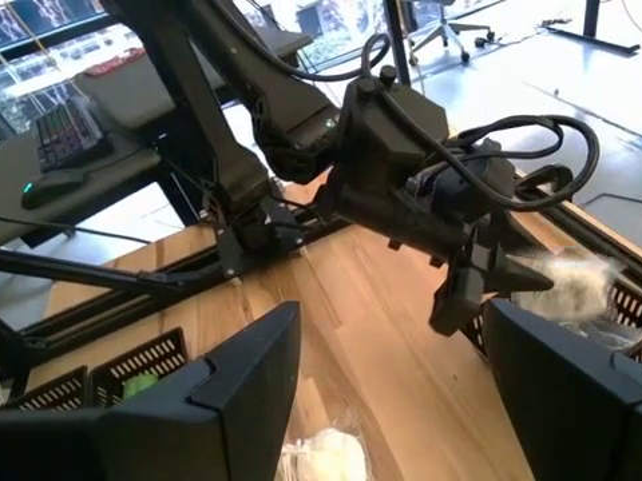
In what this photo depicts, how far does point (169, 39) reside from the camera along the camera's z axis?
0.454 metres

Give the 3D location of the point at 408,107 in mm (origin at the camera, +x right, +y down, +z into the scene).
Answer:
(63, -94, 303)

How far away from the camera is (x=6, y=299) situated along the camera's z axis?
2313 millimetres

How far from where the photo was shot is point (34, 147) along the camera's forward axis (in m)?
1.115

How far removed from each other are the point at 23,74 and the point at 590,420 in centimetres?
388.9

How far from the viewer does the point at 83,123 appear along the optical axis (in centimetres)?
108.1

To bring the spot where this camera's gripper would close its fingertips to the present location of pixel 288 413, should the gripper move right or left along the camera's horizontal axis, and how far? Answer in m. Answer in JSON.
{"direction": "left", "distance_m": 0.027}

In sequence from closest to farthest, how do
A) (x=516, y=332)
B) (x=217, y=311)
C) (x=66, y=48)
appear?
1. (x=516, y=332)
2. (x=217, y=311)
3. (x=66, y=48)

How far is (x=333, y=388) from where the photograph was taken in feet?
1.530

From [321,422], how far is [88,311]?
1.363 ft

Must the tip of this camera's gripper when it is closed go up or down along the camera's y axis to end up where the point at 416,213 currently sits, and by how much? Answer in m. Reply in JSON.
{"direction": "up", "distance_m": 0.041}

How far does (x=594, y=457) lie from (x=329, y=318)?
48.3cm

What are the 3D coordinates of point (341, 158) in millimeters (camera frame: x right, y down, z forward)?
(17, -64, 335)

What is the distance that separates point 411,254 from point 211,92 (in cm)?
32.1

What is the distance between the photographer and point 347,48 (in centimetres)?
356.0

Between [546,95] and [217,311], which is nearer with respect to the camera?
[217,311]

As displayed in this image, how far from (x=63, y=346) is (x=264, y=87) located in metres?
0.490

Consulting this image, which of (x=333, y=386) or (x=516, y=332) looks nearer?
(x=516, y=332)

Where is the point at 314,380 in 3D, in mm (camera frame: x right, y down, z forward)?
(-5, 154, 481)

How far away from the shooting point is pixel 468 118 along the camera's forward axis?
8.041 feet

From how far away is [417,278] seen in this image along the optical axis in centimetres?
54.5

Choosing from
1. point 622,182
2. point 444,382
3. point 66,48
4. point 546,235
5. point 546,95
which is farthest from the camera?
point 66,48

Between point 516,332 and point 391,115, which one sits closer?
point 516,332

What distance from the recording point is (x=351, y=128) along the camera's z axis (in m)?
0.305

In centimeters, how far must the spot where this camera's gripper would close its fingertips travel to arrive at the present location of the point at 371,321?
41.9

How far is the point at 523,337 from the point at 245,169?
0.518m

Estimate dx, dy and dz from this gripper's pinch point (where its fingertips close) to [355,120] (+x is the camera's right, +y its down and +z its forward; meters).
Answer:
(0.004, -0.100, 0.188)
